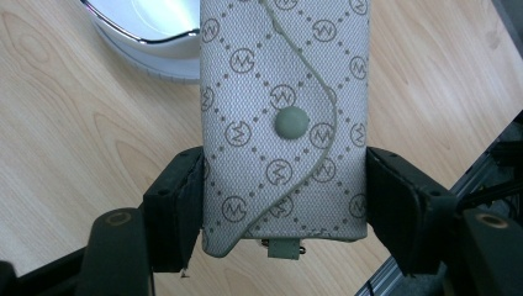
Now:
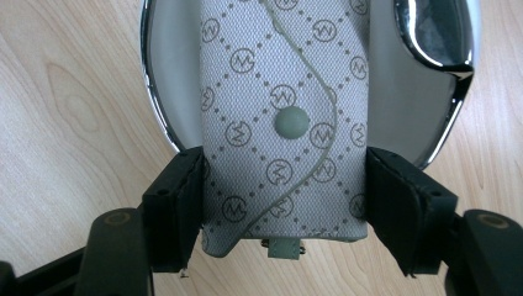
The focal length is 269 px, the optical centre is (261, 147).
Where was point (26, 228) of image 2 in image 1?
out of view
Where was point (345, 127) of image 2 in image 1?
moved
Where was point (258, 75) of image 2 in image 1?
moved
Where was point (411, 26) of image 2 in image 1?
out of view
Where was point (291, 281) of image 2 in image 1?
hidden
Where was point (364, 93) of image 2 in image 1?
moved
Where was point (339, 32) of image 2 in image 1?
moved
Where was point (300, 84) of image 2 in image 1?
moved
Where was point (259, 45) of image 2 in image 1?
moved
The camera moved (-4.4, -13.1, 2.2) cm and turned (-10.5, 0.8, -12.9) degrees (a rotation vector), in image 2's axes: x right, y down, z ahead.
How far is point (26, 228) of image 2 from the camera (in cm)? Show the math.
Same point in image 1: out of view, so can't triangulate
Depth by eye ≈ 16.9 cm
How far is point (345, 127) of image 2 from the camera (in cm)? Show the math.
Same point in image 1: it moved, so can't triangulate
Depth by eye ≈ 8.6 cm
